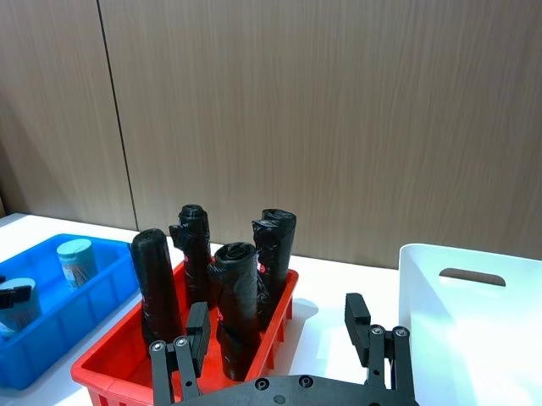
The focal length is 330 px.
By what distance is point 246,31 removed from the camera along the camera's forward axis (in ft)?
1.77

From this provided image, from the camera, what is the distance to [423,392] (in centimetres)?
37.4

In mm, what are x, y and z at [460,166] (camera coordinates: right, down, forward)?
(297, -58, 515)

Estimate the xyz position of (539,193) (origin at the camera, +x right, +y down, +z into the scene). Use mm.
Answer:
(405, -15, 494)

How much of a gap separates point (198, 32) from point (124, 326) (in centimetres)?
47.4

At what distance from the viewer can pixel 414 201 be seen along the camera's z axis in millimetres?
557

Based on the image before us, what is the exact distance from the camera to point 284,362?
419mm

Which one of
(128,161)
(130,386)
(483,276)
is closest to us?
(130,386)

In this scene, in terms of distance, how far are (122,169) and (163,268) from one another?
1.374ft

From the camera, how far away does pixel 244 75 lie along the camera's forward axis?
1.863 feet

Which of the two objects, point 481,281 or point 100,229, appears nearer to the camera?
point 481,281

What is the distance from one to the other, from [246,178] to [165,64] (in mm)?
253

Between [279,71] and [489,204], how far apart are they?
0.40 m

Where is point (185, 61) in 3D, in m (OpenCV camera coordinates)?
(-0.150, -0.253, 0.591)

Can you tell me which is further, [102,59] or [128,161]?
[128,161]

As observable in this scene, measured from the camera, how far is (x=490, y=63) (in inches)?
17.97

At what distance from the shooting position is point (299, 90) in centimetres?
54.9

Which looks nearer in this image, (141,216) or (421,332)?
(421,332)

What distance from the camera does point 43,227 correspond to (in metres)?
0.78

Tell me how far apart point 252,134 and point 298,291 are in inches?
11.27

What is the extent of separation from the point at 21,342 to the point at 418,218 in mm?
582

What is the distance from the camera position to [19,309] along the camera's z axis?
0.42m

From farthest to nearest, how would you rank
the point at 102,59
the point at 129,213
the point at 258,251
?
the point at 129,213 → the point at 102,59 → the point at 258,251
